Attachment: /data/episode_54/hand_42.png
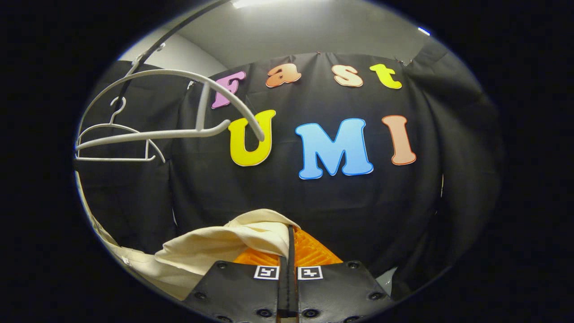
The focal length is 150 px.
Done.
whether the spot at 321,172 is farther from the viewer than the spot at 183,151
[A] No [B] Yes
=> A
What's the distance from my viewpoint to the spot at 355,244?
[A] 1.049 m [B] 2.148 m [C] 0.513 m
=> C
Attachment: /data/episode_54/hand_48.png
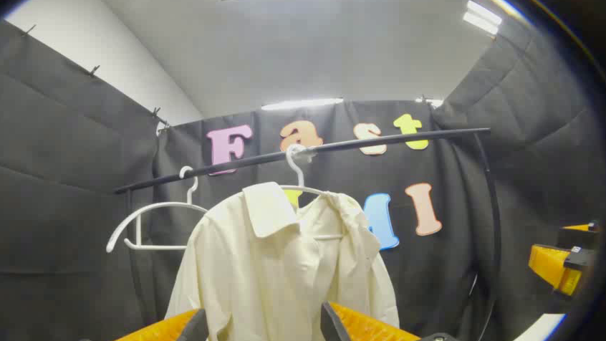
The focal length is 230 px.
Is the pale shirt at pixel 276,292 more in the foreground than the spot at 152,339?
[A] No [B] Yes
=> A
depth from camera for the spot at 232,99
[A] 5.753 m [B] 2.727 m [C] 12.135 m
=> B
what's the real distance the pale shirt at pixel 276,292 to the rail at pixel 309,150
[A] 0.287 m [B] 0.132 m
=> A
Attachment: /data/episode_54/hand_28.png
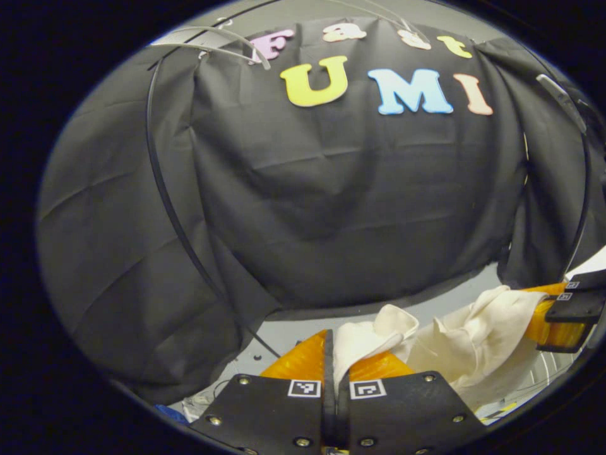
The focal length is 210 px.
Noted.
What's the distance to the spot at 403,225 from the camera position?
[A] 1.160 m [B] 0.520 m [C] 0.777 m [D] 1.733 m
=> C
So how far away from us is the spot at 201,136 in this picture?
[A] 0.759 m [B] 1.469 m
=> A
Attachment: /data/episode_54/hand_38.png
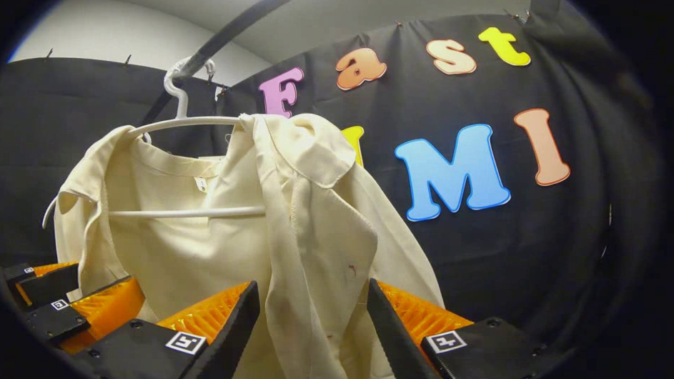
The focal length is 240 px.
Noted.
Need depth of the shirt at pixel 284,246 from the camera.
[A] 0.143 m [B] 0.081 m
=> A
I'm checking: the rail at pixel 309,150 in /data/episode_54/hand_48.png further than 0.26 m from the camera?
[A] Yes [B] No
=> A
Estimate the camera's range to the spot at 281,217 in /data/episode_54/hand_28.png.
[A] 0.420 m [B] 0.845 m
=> B
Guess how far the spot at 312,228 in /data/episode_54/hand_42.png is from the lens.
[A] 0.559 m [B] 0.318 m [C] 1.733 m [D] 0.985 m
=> A
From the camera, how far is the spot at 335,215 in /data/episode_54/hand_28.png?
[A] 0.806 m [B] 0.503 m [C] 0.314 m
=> A
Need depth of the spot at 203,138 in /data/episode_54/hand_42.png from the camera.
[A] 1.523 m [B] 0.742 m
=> B
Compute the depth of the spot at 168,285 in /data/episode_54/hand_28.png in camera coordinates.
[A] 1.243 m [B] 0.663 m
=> B
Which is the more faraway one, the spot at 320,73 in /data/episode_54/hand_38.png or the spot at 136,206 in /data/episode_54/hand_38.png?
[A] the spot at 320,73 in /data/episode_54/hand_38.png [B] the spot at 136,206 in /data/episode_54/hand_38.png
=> A
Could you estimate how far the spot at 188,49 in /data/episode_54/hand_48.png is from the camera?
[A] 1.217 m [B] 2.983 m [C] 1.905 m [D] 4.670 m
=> C
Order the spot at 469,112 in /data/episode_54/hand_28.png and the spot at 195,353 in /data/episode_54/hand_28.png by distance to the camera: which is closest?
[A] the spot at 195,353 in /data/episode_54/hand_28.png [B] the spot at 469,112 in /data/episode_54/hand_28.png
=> B
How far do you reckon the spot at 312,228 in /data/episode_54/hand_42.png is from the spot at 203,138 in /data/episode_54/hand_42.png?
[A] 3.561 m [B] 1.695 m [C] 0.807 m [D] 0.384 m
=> C
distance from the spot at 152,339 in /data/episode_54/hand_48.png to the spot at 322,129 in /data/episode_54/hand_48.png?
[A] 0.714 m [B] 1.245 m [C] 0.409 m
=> B
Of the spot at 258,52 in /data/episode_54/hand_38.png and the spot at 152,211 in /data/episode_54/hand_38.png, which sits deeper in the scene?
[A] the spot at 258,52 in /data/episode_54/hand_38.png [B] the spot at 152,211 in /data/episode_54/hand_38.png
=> A
